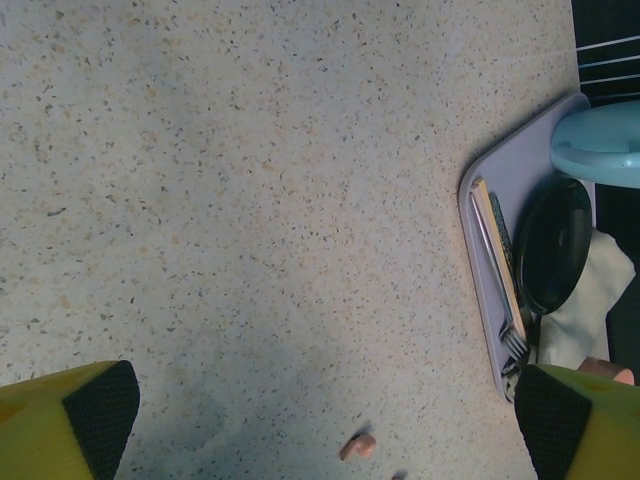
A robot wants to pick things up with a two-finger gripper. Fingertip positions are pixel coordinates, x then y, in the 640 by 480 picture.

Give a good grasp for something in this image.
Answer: [[358, 459], [361, 427]]

